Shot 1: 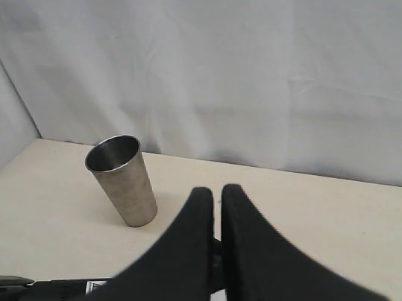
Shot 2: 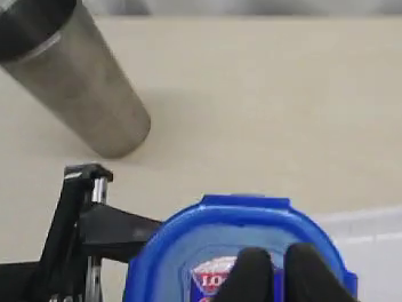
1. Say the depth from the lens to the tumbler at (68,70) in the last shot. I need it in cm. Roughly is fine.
roughly 47 centimetres
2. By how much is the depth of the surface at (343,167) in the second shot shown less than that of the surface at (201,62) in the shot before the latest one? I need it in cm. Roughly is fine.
16 centimetres
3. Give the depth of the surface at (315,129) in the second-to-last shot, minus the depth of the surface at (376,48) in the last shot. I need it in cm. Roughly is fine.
11 centimetres
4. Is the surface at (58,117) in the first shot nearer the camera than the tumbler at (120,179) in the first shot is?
no
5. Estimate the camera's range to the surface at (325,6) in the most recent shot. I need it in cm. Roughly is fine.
roughly 56 centimetres
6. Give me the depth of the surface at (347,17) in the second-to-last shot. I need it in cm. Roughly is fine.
roughly 49 centimetres
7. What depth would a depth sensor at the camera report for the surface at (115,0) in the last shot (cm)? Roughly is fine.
roughly 69 centimetres
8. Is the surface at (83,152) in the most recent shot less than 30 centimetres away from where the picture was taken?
no
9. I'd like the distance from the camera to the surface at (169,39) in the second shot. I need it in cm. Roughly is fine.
roughly 64 centimetres
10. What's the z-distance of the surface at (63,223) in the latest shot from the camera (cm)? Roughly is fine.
roughly 27 centimetres
